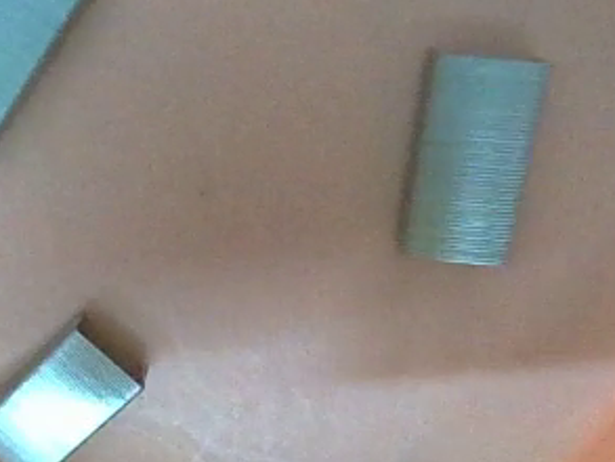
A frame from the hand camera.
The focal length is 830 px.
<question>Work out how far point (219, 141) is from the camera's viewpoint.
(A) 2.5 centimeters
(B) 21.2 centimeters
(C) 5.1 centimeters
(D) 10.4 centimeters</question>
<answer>(D) 10.4 centimeters</answer>
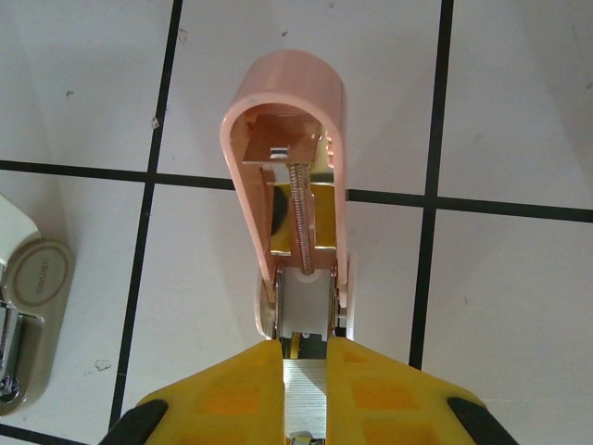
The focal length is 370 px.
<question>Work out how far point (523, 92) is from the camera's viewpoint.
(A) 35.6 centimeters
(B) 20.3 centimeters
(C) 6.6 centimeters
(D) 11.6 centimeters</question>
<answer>(D) 11.6 centimeters</answer>
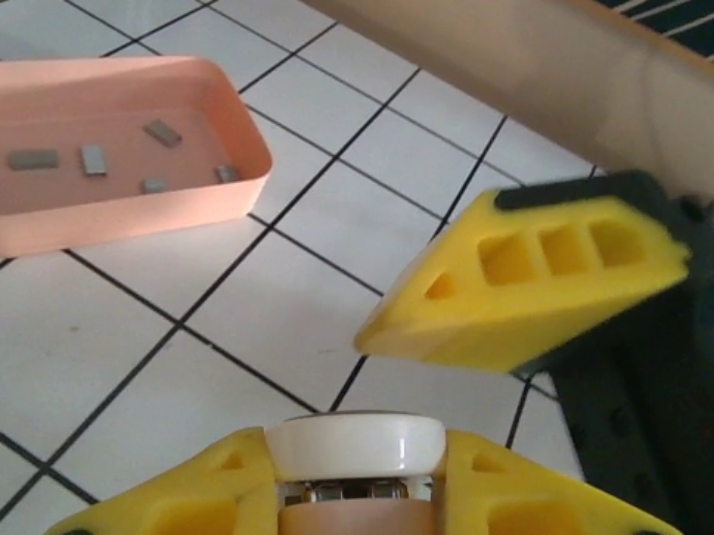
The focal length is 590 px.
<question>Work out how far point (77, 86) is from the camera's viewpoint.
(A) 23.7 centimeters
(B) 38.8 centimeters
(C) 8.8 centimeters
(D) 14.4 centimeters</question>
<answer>(B) 38.8 centimeters</answer>
